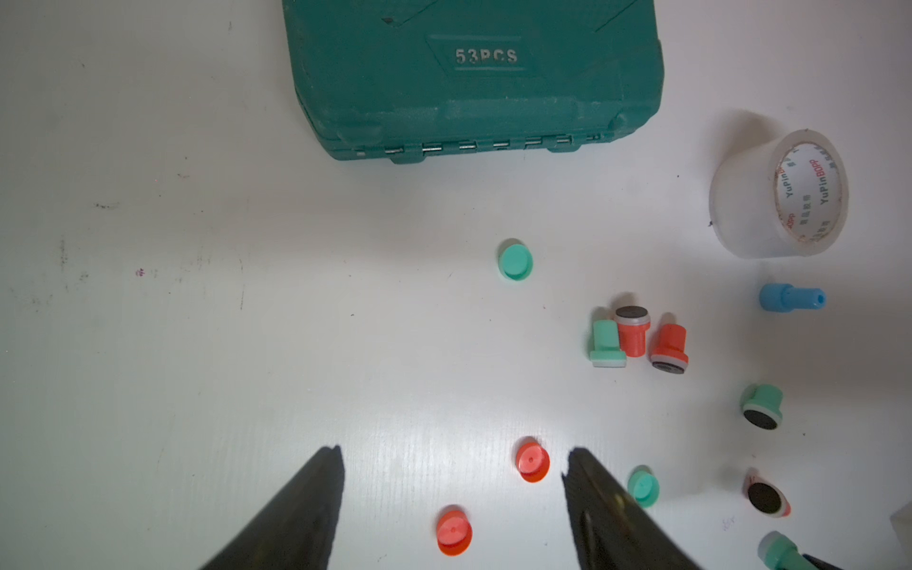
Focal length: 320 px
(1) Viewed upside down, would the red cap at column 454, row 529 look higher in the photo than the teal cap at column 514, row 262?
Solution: Yes.
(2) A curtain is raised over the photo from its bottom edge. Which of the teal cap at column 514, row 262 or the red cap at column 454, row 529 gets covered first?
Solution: The red cap.
